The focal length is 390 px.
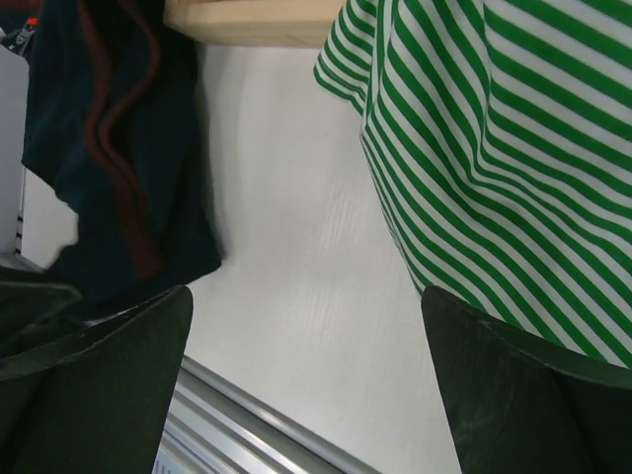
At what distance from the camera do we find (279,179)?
1.105 ft

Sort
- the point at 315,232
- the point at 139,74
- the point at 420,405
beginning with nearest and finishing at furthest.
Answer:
the point at 420,405 < the point at 315,232 < the point at 139,74

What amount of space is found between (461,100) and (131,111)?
0.976ft

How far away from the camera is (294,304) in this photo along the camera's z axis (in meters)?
0.332

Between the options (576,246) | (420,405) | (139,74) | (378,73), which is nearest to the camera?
(576,246)

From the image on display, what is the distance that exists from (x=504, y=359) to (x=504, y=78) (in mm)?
115

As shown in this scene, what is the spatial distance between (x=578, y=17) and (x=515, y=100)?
0.031 meters

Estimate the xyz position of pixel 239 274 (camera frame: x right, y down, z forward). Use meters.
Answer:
(-0.072, 0.032, 0.367)

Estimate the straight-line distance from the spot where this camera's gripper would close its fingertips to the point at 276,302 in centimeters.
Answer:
20.0

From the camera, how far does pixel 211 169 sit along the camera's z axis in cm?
38.3

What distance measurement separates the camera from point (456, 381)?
0.115 meters

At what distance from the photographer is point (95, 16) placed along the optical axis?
0.355 meters

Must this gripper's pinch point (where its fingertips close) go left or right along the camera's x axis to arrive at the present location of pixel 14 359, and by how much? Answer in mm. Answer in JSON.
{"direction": "left", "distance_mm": 57}

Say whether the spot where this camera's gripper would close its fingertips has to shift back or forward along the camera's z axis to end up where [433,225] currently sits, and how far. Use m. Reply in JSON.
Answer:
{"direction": "forward", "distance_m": 0.053}

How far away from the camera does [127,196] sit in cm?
33.2

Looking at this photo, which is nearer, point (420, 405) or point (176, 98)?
point (420, 405)

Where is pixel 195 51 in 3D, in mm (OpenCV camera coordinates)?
(-120, -187, 381)

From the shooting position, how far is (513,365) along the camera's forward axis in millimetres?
83

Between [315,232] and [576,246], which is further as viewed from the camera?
[315,232]

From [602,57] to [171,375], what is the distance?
0.602ft

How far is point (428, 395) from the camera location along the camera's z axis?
0.271 meters

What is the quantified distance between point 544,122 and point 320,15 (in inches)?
6.50

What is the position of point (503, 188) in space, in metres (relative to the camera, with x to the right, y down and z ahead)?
(0.093, -0.026, 0.191)

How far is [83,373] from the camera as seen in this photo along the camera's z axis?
0.078m

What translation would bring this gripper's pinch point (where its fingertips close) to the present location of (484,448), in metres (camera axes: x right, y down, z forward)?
(0.046, 0.033, -0.052)

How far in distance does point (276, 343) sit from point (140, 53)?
0.293 meters
